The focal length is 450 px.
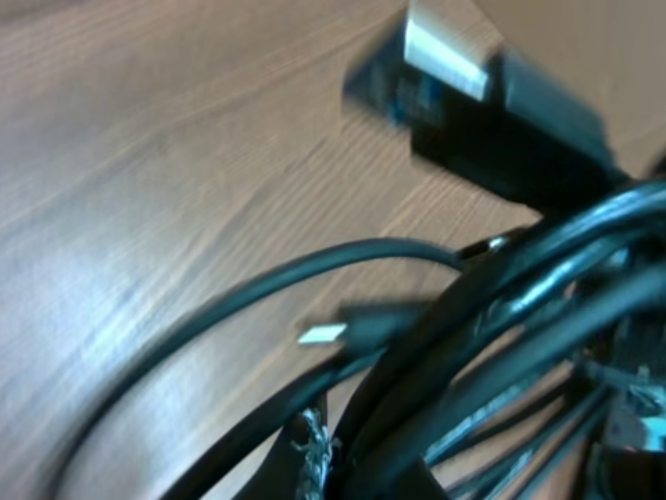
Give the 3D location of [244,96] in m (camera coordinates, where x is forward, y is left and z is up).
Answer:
(0.500, 0.096, 0.169)

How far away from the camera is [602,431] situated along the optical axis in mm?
554

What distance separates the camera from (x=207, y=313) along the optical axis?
15.70 inches

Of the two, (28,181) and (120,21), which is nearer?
(28,181)

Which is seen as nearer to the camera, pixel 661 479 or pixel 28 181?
pixel 28 181

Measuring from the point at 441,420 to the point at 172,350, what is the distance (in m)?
0.344

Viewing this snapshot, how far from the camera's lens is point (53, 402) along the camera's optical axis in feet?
1.080

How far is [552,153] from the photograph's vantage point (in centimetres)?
8.1

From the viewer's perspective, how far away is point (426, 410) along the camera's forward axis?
0.073m

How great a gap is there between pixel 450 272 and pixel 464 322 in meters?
0.479

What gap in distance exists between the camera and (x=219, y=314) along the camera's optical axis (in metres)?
0.403

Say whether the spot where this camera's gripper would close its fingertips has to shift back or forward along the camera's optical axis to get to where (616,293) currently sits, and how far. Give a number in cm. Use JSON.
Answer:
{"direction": "back", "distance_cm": 2.0}

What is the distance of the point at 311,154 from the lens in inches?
20.20

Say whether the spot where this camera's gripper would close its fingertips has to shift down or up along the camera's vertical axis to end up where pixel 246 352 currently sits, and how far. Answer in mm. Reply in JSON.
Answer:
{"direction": "down", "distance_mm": 56}

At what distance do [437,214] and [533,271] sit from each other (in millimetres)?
502

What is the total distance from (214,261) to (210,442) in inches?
6.05

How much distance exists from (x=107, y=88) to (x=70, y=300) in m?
0.207

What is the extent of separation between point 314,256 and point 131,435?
225 mm

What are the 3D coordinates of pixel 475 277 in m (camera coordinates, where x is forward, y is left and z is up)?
(0.079, -0.025, -0.005)

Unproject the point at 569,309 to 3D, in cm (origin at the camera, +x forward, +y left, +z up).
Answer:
(7.5, -4.1, -1.0)

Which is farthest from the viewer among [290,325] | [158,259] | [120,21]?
[120,21]

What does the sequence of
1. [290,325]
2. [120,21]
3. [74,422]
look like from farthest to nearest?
[120,21] → [290,325] → [74,422]

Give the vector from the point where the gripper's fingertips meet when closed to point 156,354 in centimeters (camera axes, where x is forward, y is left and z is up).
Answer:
(27.4, 14.6, -5.1)

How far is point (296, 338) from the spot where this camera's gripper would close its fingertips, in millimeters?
338

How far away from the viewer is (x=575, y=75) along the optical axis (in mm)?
772

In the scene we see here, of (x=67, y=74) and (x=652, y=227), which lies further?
(x=67, y=74)

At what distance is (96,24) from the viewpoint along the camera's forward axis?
45.3cm
